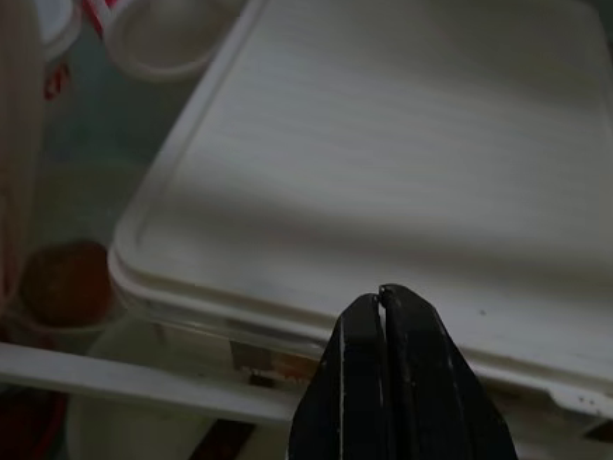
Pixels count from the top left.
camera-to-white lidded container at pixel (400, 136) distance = 22.2 cm
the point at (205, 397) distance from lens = 20.0 cm
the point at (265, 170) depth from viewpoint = 20.4 cm
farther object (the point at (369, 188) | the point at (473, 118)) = the point at (473, 118)
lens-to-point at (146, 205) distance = 18.8 cm
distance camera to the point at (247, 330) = 17.7 cm
